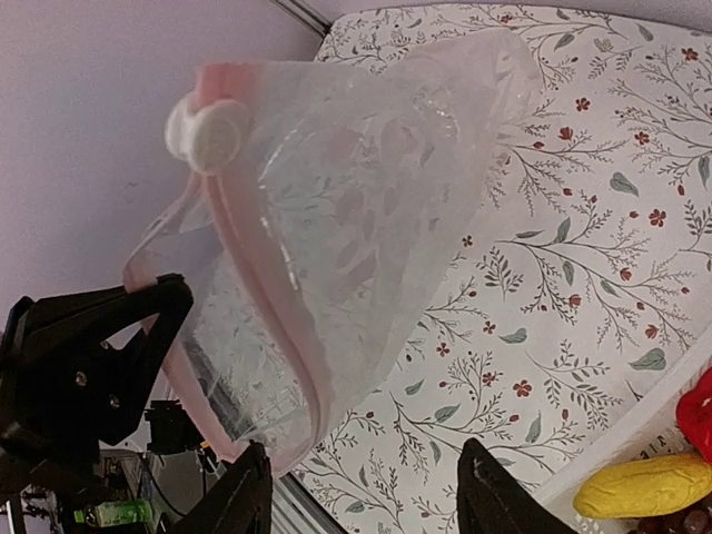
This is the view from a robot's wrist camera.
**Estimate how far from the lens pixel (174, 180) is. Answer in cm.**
Roughly 62.0 centimetres.

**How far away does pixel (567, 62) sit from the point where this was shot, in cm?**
Roughly 33.7 centimetres.

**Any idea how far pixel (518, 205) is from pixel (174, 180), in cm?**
Roughly 56.8 centimetres.

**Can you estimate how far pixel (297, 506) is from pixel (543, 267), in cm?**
Roughly 44.2 centimetres.

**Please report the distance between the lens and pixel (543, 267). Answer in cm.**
Roughly 32.7 centimetres.

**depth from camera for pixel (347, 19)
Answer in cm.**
Roughly 61.1 centimetres.

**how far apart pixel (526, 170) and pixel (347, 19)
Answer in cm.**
Roughly 48.6 centimetres.

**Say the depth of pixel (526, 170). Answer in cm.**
Roughly 35.4 centimetres.

